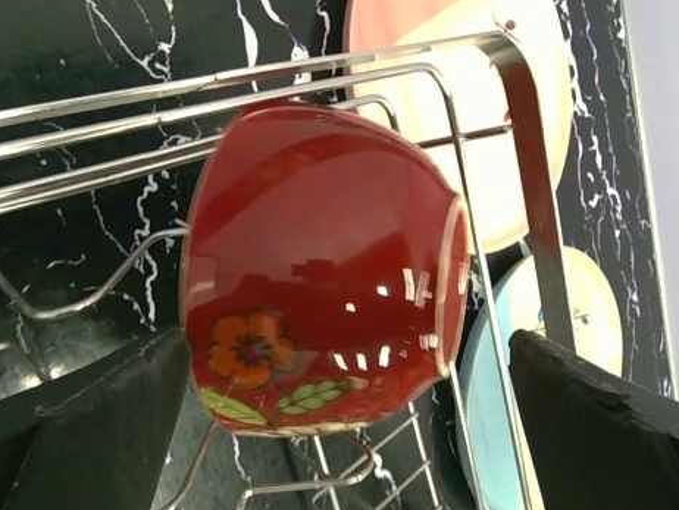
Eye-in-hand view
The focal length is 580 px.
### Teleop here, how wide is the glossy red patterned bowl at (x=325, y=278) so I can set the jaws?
Something like 2.9 in.

